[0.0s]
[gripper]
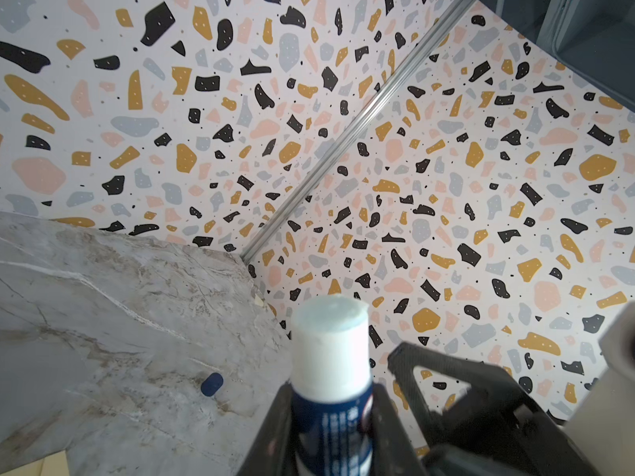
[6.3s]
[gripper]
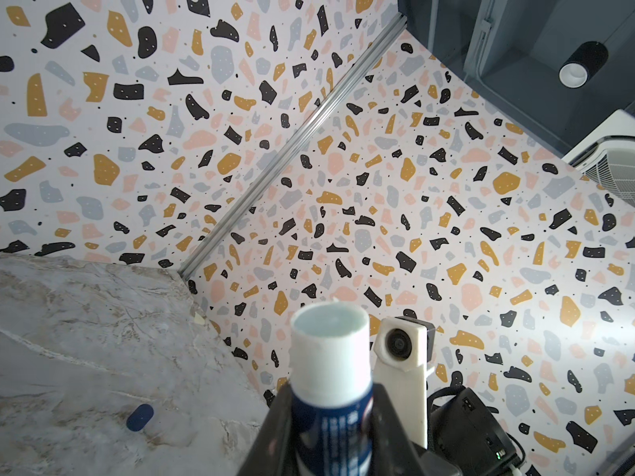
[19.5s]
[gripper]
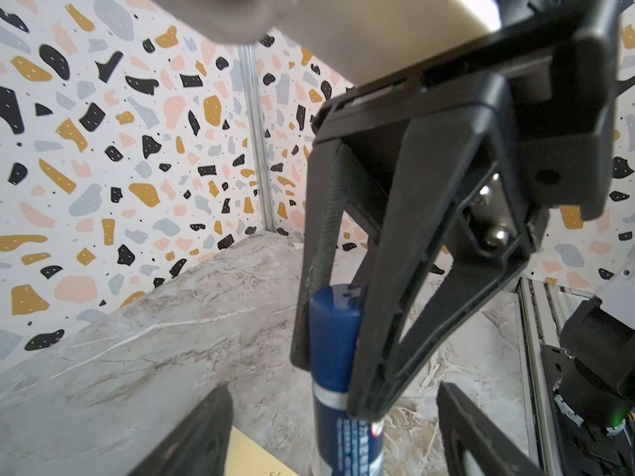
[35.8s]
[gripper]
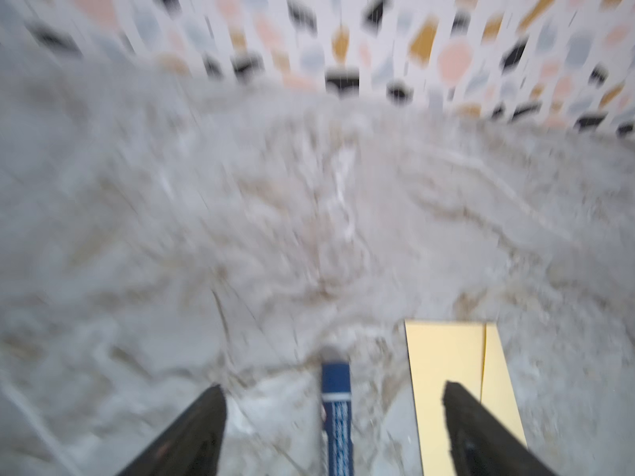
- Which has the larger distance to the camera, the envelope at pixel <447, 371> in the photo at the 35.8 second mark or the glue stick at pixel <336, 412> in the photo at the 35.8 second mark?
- The envelope
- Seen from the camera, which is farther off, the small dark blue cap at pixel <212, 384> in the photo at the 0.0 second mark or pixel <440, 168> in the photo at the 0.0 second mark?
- Pixel <440, 168> in the photo at the 0.0 second mark
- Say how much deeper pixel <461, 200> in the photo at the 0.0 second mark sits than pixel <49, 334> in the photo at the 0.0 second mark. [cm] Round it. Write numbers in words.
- Thirty-one centimetres
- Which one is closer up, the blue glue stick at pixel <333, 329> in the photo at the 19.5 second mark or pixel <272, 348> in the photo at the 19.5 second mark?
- The blue glue stick at pixel <333, 329> in the photo at the 19.5 second mark
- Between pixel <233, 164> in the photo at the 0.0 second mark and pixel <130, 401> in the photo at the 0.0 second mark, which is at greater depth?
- Pixel <233, 164> in the photo at the 0.0 second mark
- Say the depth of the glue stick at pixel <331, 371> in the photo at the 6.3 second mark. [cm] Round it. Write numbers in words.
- Seven centimetres
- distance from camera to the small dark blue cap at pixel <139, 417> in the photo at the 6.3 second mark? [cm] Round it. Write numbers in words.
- Forty centimetres
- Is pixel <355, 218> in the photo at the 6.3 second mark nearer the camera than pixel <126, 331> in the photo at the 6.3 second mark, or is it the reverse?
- Pixel <126, 331> in the photo at the 6.3 second mark
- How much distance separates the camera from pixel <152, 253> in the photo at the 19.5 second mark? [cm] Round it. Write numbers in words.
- Sixty-three centimetres
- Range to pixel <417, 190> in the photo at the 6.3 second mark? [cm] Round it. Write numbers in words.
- Seventy-two centimetres
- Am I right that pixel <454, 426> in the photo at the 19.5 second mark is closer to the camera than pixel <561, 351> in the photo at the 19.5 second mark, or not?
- Yep
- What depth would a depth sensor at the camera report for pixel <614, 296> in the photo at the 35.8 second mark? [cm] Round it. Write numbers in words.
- Thirty-two centimetres
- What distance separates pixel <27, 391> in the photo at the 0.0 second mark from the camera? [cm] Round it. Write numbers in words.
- Thirty centimetres
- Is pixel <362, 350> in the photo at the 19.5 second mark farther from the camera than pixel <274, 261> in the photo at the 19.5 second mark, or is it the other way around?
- Pixel <274, 261> in the photo at the 19.5 second mark
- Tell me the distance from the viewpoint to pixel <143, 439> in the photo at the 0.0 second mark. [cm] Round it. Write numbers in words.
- Thirty-three centimetres
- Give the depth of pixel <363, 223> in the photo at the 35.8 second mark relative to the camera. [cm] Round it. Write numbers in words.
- Thirty-three centimetres
